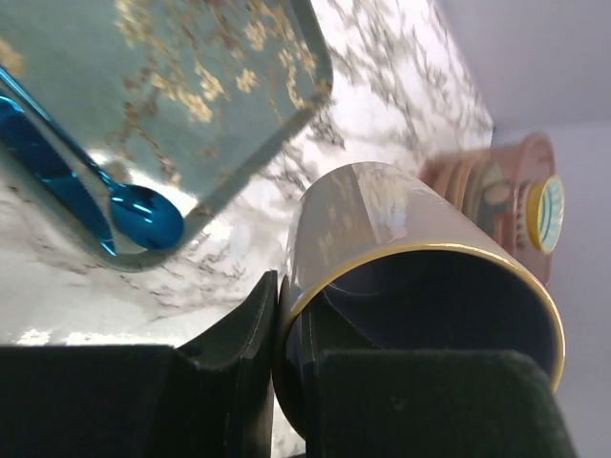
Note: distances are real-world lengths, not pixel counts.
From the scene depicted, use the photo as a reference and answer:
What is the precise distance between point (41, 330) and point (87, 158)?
0.12 m

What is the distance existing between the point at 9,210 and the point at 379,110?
436 mm

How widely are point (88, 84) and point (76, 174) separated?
0.193 ft

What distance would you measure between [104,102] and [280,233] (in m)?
0.20

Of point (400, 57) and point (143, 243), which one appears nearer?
point (143, 243)

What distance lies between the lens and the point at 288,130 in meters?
0.38

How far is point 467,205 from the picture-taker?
60.0 cm

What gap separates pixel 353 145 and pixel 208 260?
0.25 meters

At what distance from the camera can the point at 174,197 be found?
11.61 inches

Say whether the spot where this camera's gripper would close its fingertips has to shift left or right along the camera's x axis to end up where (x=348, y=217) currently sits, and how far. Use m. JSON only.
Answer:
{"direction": "right", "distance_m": 0.020}

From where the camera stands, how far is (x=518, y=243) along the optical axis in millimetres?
593

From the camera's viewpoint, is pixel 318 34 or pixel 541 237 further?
pixel 541 237

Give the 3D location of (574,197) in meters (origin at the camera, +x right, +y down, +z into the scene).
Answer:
(0.593, -0.079, 0.823)

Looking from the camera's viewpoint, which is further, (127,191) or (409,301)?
(127,191)

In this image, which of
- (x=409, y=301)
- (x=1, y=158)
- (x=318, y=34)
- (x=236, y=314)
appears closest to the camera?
(x=236, y=314)

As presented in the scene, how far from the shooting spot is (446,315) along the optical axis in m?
0.16

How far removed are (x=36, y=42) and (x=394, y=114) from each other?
44.5 cm

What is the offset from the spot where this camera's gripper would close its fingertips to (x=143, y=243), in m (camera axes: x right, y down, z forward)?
(-0.108, -0.012, 0.111)

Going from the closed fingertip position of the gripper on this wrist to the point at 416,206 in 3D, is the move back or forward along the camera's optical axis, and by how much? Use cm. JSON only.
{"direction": "back", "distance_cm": 2.4}

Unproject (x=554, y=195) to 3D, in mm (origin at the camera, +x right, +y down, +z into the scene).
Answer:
(410, -64, 616)

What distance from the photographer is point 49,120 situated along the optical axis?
0.23 meters

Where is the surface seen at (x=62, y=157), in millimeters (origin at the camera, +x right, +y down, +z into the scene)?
(-154, -47, 232)

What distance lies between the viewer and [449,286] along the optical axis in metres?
0.17

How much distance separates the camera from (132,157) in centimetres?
26.6

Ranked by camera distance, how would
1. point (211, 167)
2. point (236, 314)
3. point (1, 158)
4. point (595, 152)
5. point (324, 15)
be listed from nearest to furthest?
point (236, 314), point (1, 158), point (211, 167), point (324, 15), point (595, 152)

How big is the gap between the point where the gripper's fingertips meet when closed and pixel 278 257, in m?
0.25

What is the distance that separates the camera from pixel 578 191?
82.3cm
